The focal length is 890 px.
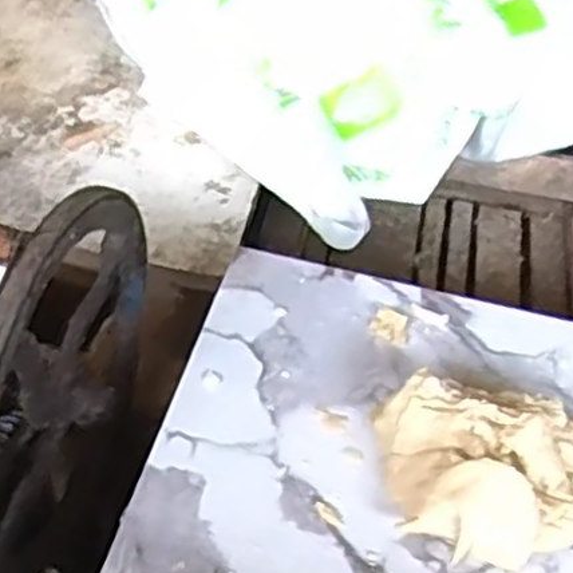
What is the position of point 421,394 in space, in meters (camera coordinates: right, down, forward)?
(0.079, 0.063, 0.517)

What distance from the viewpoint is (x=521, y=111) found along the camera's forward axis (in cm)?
103.4

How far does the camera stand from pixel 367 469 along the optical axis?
534mm

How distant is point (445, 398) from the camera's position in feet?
1.679

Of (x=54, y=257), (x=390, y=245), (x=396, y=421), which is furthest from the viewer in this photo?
(x=390, y=245)

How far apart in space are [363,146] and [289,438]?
0.570 meters

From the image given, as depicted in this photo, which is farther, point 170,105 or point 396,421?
point 170,105

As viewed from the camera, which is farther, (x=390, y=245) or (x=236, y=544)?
(x=390, y=245)

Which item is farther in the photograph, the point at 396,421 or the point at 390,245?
the point at 390,245

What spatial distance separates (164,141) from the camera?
107.9 centimetres

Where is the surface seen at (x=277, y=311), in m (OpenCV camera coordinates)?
(-0.006, 0.018, 0.624)

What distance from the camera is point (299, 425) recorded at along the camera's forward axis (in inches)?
21.83

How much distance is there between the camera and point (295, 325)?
614 millimetres

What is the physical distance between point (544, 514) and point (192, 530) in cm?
19.6

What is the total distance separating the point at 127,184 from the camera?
3.364 feet

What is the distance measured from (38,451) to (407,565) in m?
0.237

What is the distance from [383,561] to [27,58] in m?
0.896

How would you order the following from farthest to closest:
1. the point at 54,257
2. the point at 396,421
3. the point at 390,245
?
the point at 390,245 > the point at 396,421 > the point at 54,257

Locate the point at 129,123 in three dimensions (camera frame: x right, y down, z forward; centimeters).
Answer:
(-19.3, -19.8, 110.0)

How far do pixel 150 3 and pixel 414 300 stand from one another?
1.919ft

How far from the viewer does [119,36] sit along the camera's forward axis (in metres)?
1.084

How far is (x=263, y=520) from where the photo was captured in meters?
0.506

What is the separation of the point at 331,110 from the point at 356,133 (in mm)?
39
